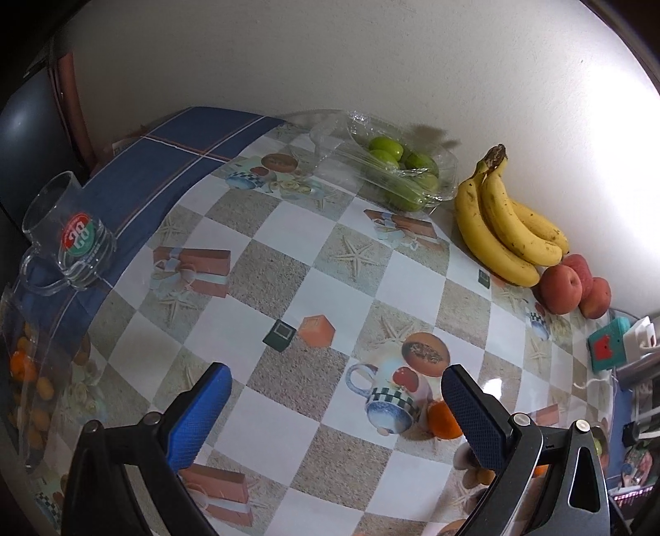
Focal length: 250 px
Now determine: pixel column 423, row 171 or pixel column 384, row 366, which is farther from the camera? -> pixel column 423, row 171
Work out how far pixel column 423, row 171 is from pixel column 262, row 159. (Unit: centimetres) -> 21.6 cm
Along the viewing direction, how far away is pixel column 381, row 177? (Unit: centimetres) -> 26.6 cm
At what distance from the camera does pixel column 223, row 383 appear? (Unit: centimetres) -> 9.7 cm
